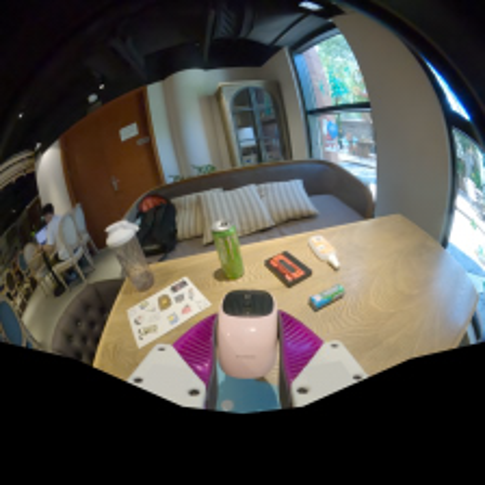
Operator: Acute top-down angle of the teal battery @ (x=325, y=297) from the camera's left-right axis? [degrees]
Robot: 17 deg
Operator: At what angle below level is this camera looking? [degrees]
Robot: 31 deg
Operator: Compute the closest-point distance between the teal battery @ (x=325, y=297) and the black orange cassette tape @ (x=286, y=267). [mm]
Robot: 68 millimeters
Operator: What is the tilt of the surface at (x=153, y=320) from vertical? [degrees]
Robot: 90 deg
